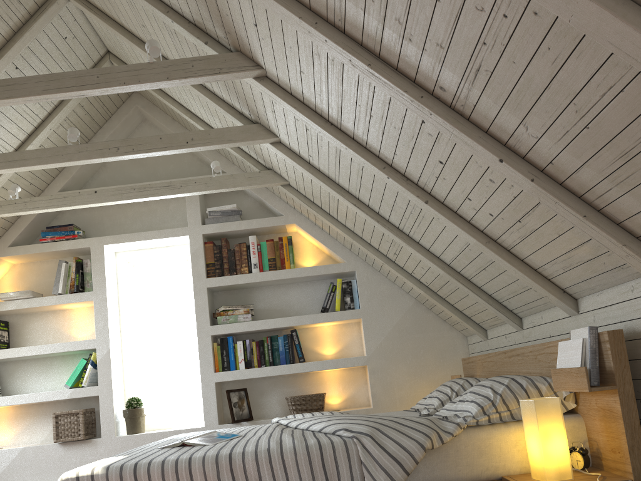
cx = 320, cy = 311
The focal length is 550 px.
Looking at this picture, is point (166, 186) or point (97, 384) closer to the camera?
point (166, 186)

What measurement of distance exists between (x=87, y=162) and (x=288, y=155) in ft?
3.31

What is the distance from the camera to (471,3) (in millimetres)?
1151

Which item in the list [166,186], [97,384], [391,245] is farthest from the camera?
[97,384]

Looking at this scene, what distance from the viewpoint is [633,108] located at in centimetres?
110

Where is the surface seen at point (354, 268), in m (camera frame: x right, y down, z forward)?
(0.24, -0.30, 3.80)

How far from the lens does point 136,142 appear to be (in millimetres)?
2750

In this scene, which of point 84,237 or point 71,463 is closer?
point 71,463

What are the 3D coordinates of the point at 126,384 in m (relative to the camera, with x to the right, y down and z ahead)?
(-1.38, 0.52, 3.93)

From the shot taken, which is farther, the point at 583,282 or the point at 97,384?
the point at 97,384

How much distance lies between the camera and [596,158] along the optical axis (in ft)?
4.28

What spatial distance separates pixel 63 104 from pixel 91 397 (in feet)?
6.47

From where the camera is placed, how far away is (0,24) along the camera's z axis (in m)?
2.79

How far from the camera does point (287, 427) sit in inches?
102

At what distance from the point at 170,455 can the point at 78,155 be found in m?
1.66

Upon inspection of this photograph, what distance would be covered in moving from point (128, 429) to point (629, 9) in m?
3.59

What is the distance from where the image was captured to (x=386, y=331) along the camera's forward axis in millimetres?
3741

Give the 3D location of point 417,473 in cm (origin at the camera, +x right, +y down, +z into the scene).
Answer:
(33, 54, 186)

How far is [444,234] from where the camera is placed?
238 centimetres

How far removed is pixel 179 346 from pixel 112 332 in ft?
1.65

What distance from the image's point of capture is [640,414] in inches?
67.5

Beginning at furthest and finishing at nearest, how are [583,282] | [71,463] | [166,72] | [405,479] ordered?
[71,463]
[166,72]
[583,282]
[405,479]

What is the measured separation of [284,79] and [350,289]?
1.89 metres
